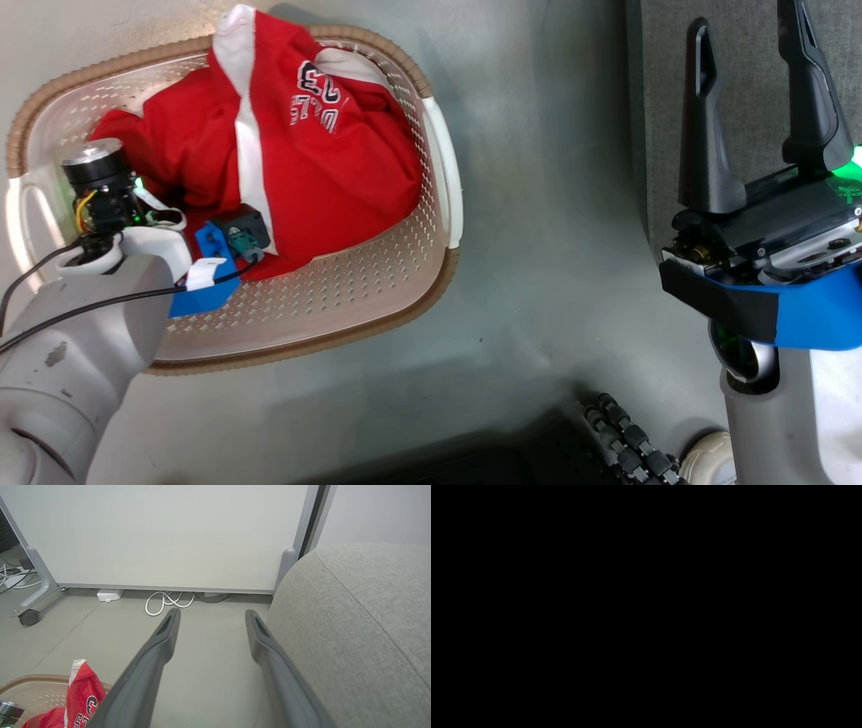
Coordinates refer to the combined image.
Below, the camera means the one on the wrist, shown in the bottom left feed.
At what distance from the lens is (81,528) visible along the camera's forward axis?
1.754 ft

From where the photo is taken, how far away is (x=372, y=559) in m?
0.191

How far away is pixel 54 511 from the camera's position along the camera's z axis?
50.7 cm

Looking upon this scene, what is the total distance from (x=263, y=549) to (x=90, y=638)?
25.71 inches

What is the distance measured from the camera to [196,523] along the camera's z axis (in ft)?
1.642

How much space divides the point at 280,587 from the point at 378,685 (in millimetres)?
244

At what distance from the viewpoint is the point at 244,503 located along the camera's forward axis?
45.9 cm

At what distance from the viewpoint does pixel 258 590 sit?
636mm

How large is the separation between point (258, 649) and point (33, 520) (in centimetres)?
84.4

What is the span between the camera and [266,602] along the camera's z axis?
27.53 inches

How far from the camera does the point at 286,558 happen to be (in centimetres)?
54.3

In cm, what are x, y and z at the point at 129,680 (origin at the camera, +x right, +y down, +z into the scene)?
(-3.1, 2.8, 6.1)

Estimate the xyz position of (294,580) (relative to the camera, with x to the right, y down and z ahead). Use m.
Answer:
(0.130, -0.040, 0.264)

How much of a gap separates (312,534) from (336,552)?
1.063 ft

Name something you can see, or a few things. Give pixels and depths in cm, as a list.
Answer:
- grey seat (363, 620): 13.8 cm

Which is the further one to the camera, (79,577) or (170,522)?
(79,577)

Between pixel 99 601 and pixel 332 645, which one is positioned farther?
pixel 99 601

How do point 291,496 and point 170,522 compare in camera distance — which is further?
point 170,522
